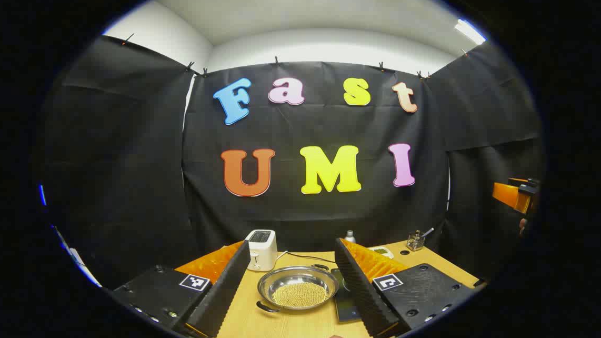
Camera-to-spot at pixel [414, 153] range?
Answer:
about 34.3 inches
Checking: how far is the spot at pixel [216, 123] from my camera right now?
Answer:
about 36.0 inches
I need to know if the spot at pixel [240, 75] is closer than 80 inches to the camera. (yes/no)
Answer:
yes
Is the spot at pixel [270, 287] more distant from the camera than 10 inches? (yes/no)
Answer:
yes
distance from camera to the spot at pixel [252, 142]?
Answer:
about 36.1 inches
What's the depth of the spot at pixel [270, 204] in this frame?
Answer:
about 35.1 inches
Compute the depth of the spot at pixel [353, 227] in camera coordinates.
Answer:
about 35.2 inches
